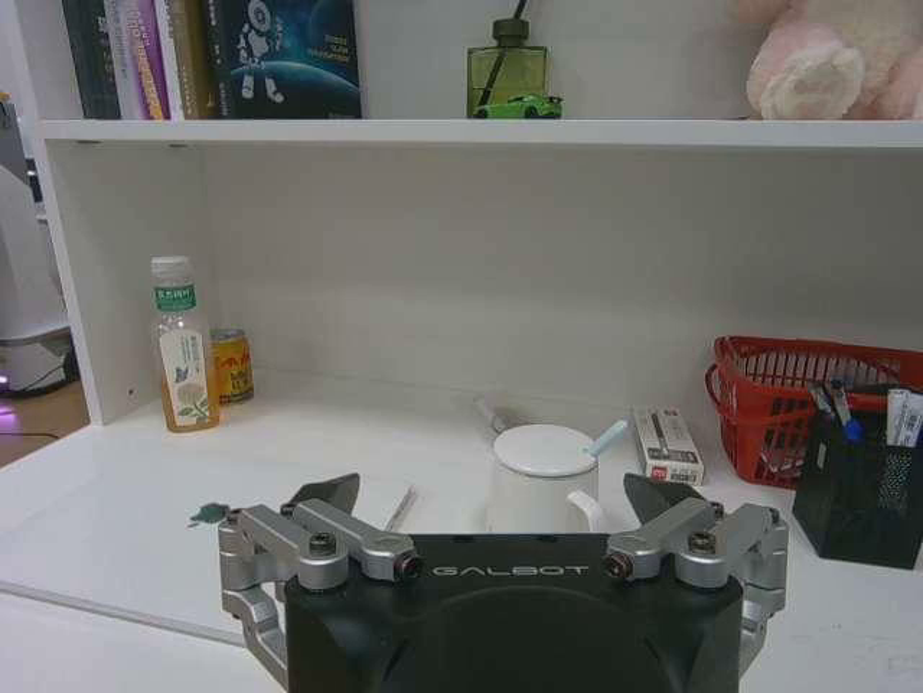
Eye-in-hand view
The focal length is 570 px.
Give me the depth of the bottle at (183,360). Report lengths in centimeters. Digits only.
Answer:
64.1
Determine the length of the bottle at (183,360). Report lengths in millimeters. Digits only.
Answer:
202
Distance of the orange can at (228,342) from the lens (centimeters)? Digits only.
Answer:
72.0
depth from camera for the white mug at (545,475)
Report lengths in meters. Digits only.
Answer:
0.416
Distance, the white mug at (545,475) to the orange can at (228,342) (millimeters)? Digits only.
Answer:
483
